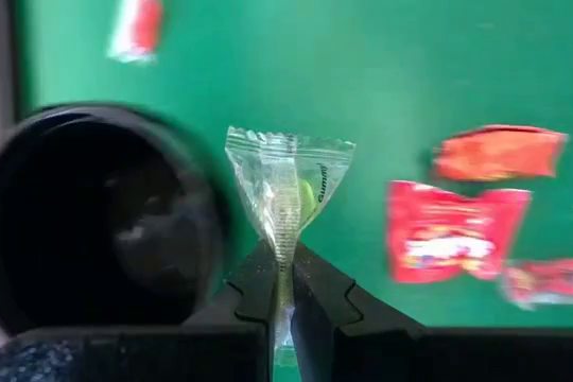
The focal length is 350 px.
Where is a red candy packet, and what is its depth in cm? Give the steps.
Position in the image: (450, 229)
Opposite edges: (453, 276), (459, 195)
Span in the image = √((459 − 453)² + (276 − 195)²) = 81 px
Physical span ≈ 5.5 cm
Depth = focal length × physical span ÷ span in the image = 350 × 5.5 ÷ 81 = 23.8 cm
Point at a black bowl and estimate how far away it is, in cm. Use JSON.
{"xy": [99, 235], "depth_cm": 28.1}
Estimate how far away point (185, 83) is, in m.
0.283
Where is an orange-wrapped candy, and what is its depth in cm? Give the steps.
Position in the image: (499, 152)
Opposite edges: (437, 156), (561, 147)
Span in the image = √((561 − 437)² + (156 − 147)²) = 124 px
Physical span ≈ 8.4 cm
Depth = focal length × physical span ÷ span in the image = 350 × 8.4 ÷ 124 = 23.7 cm
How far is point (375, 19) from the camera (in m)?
0.253
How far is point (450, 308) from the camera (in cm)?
24.7
